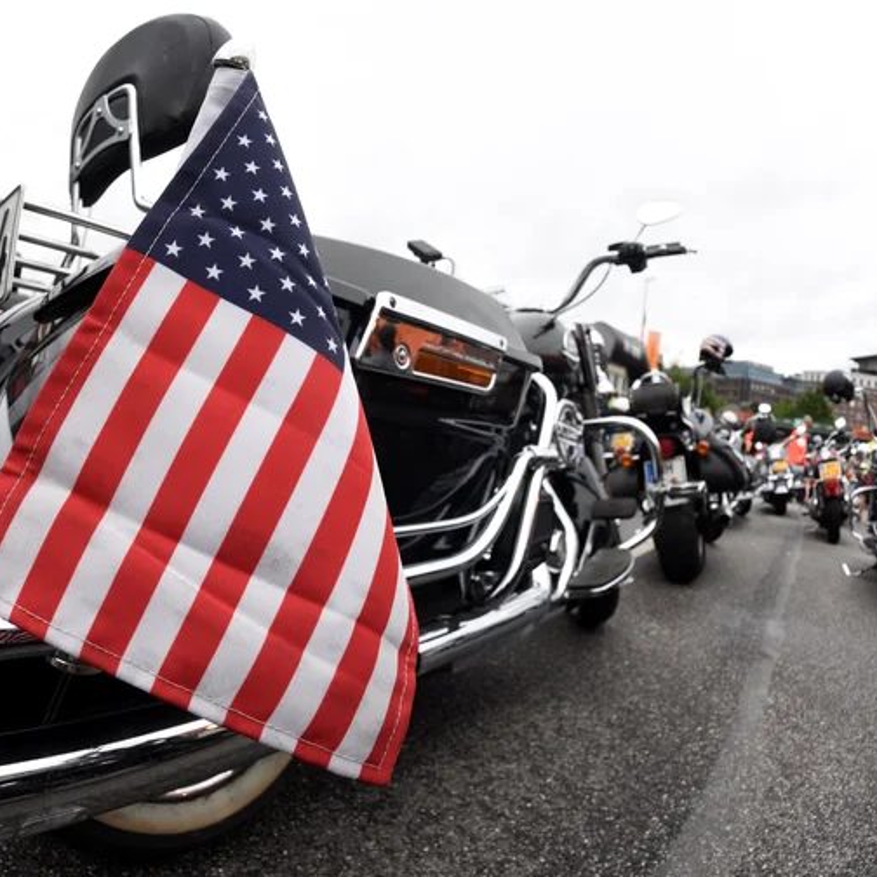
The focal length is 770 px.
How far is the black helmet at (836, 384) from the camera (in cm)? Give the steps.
Endpoints: (821, 385), (855, 386)
True size: about 28.1 cm
Size in the image = sqrt((855 - 821)^2 + (386 - 385)^2) = 34 px
Distance = focal length * true size / size in the image = 770 * 28.1 / 34 = 636.4 cm
